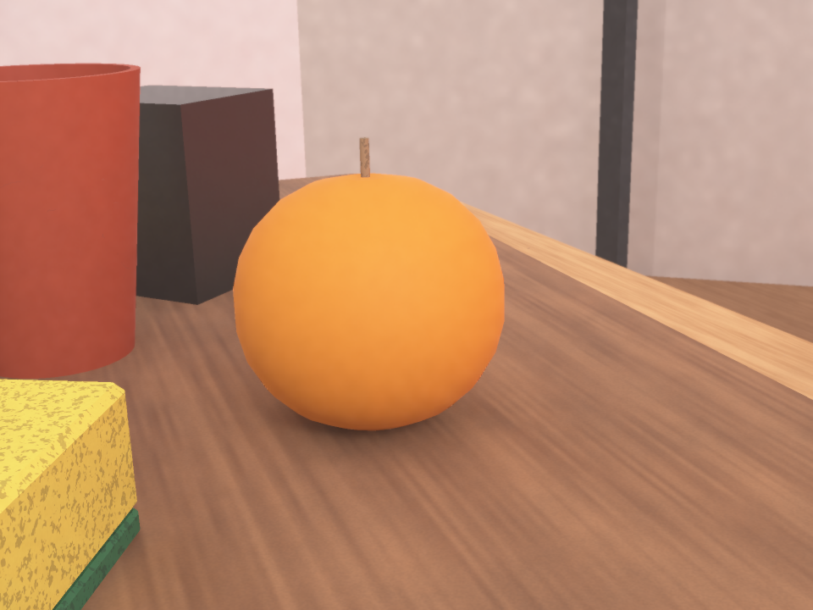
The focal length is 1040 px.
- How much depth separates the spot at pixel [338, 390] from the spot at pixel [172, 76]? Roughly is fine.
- about 56 centimeters
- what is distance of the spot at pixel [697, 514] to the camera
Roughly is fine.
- about 24 centimeters
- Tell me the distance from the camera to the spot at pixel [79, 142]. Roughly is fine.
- about 31 centimeters
